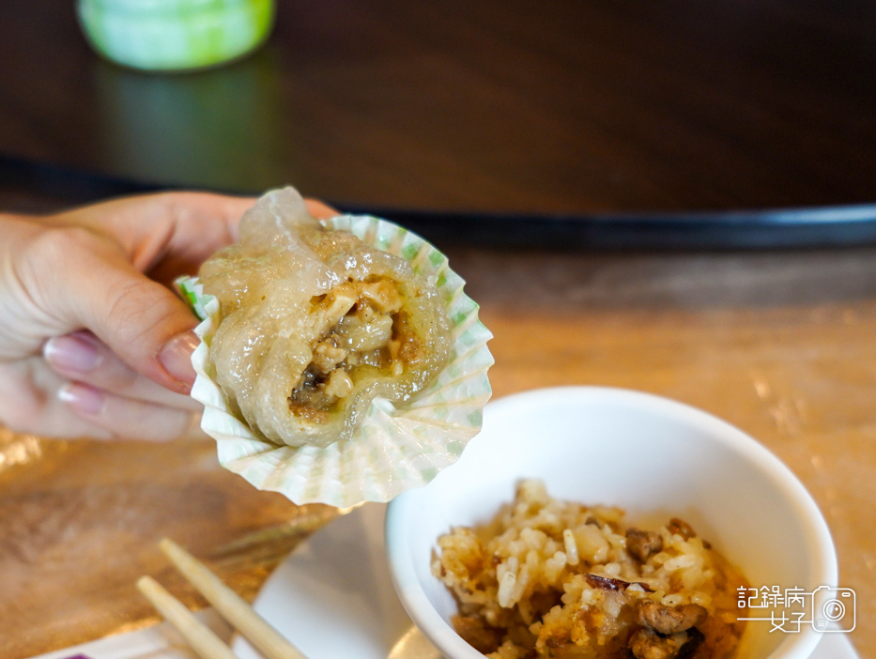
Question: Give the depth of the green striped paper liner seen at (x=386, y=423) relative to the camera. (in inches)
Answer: 10.8

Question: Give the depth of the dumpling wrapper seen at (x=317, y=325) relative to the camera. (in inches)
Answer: 10.6

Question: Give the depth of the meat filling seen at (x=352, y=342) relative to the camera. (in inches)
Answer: 10.8

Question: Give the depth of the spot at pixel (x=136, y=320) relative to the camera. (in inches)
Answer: 11.8

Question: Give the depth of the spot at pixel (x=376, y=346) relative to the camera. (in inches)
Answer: 11.0

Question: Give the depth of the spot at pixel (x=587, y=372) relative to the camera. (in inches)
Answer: 16.1

